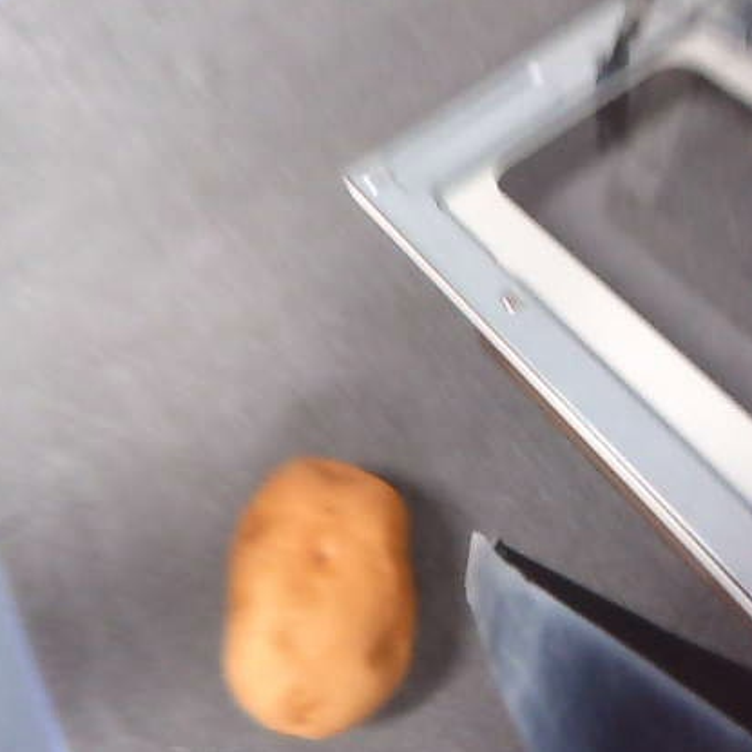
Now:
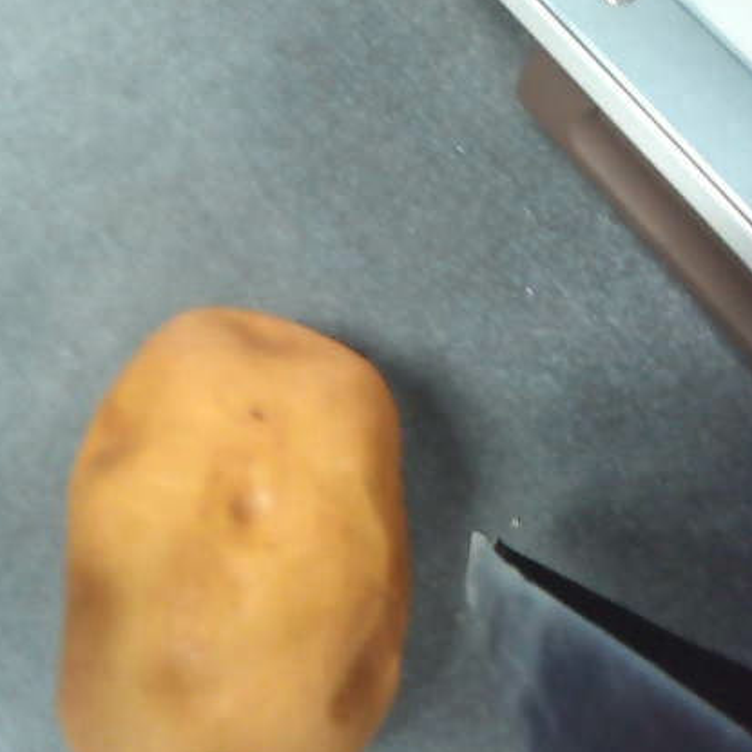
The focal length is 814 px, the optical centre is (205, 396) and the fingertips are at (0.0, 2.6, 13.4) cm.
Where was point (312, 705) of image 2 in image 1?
[357, 656]
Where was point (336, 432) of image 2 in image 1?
[369, 519]
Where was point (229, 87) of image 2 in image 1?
[320, 335]
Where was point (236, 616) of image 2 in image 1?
[317, 609]
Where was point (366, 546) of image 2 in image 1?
[386, 576]
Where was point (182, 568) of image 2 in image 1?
[289, 585]
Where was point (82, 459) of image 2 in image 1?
[235, 537]
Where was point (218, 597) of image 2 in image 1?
[308, 599]
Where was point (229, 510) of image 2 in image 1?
[313, 557]
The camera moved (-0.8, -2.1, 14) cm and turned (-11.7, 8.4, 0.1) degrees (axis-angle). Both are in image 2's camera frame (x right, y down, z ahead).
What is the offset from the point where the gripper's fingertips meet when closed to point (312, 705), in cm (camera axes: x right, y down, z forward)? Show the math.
Same point in image 1: (357, 656)
Lens distortion: small
With the camera's turn undone = (357, 656) rotated by (11.7, -8.4, -0.1) degrees = (232, 479)
Parallax in y = 479 - 705 = -226 px
Pixels from centre = 479 - 396 = 83 px
Depth = (focal length * move down - pixels from centre * move ahead) / parallax = (814 * (-2.1) - 83 * 14) / (-226) = (-1709.4 - 1162) / (-226) = -2871.4 / (-226) = 12.7 cm
Right of the camera = (x - centre x) * depth / focal length = (312 - 205) * 12.7 / 814 = 1.7 cm
Down from the camera = (y - centre y) * depth / focal length = (705 - 396) * 12.7 / 814 = 4.8 cm
From the fingertips = (right, down, depth) - fingertips = (1.7, 4.8, 12.7) - (0.0, 2.6, 13.4) = (1.7, 2.2, -0.7) cm
Would the fingertips close on that exact spot? maybe
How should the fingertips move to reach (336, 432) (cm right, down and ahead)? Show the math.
Same point in image 1: (369, 519)
Lens distortion: small
With the camera's turn undone = (369, 519) rotated by (11.7, -8.4, -0.1) degrees = (246, 351)
Parallax in x = 246 - 336 = -90 px
Pixels from centre = 246 - 205 = 41 px
Depth = (focal length * move right - pixels from centre * move ahead) / parallax = (814 * (-0.8) - 41 * 14) / (-90) = (-651.2 - 574) / (-90) = -1225.2 / (-90) = 13.6 cm
Right of the camera = (x - centre x) * depth / focal length = (336 - 205) * 13.6 / 814 = 2.2 cm
Down from the camera = (y - centre y) * depth / focal length = (432 - 396) * 13.6 / 814 = 0.6 cm
From the fingertips = (right, down, depth) - fingertips = (2.2, 0.6, 13.6) - (0.0, 2.6, 13.4) = (2.2, -2.0, 0.2) cm
Would the fingertips close on that exact spot? no
